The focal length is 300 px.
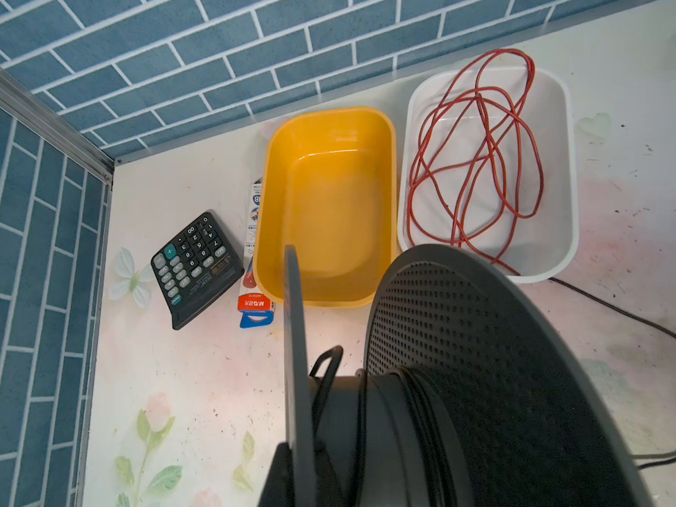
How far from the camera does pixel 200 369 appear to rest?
38.3 cm

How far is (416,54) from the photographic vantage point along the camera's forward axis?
521mm

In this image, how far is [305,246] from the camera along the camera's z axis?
16.61 inches

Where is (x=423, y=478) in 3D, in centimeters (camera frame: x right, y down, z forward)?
(3.1, 7.6, 10.9)

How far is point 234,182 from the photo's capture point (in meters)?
0.48

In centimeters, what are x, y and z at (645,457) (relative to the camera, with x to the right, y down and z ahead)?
(28.2, 17.7, 30.9)

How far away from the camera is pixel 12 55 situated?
0.38m

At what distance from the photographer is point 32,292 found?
386 mm

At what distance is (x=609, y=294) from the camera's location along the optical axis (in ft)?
1.19

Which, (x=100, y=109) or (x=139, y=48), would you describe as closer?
(x=139, y=48)

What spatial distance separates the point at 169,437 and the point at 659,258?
0.60 meters

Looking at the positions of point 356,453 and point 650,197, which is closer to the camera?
point 356,453

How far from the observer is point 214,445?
0.35 meters

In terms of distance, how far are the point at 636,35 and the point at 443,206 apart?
0.32 metres

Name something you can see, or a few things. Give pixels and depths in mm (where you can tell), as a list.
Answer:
- black calculator (195,268): 410 mm
- white tray (572,171): 343 mm
- reddish-brown wire (482,171)
- black cable (423,406)
- empty yellow tub (333,117): 417 mm
- small packet (254,307): 387 mm

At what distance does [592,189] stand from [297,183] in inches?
14.14

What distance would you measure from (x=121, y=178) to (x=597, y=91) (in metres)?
0.72

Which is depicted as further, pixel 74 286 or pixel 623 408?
pixel 74 286
